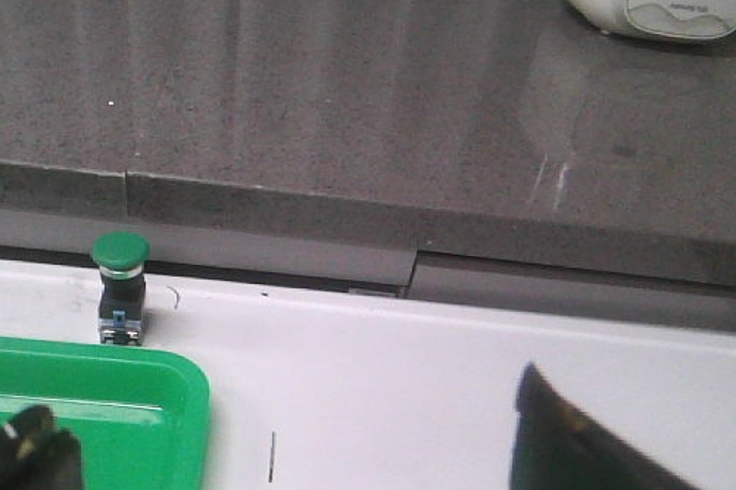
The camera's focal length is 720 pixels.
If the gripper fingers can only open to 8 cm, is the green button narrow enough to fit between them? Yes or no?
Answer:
yes
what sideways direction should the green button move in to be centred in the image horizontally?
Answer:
right
